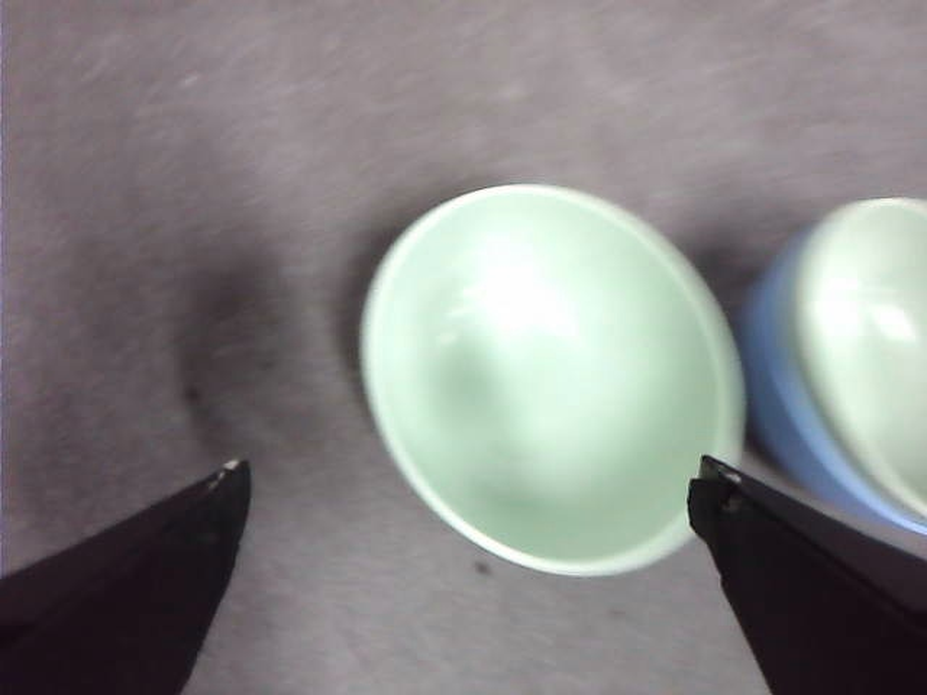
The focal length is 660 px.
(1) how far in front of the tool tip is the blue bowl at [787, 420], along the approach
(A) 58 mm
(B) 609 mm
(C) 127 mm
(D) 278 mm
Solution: C
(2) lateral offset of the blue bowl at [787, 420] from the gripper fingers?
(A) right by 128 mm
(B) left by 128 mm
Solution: A
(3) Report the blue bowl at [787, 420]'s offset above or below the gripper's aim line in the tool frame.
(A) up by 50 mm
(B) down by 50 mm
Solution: B
